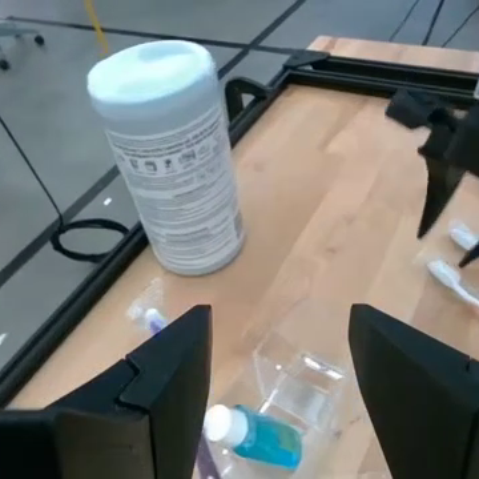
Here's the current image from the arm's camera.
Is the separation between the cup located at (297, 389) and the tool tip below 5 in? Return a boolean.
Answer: False
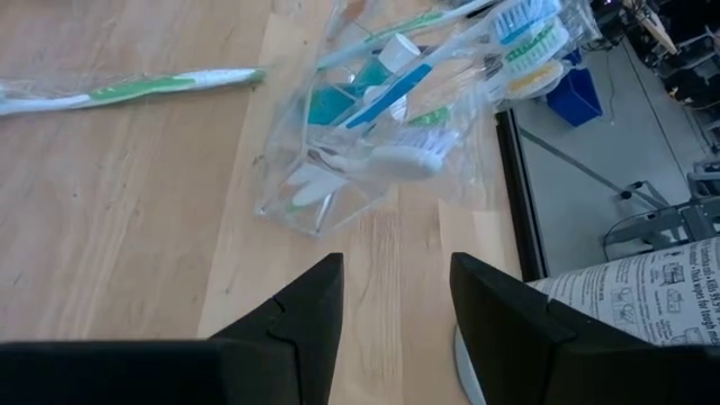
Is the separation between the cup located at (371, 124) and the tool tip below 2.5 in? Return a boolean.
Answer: False
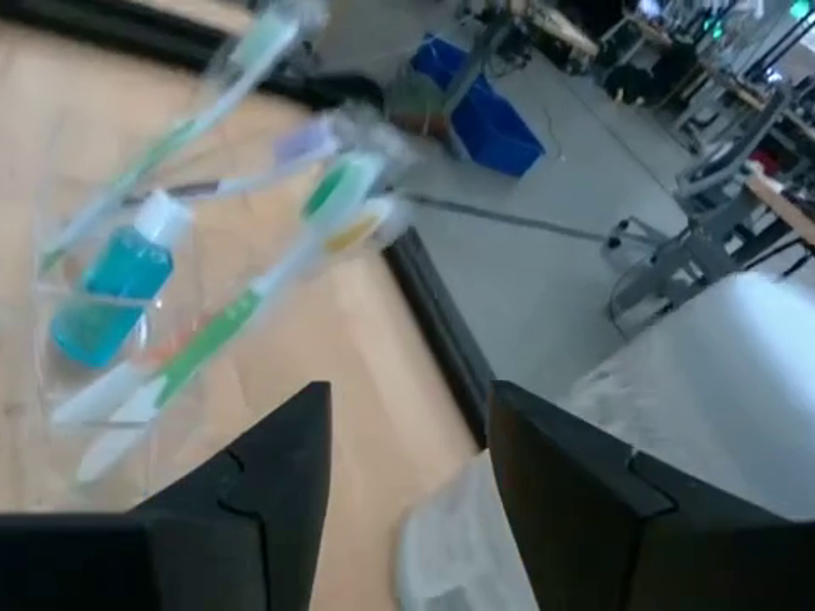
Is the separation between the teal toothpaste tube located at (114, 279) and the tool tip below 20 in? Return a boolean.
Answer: True
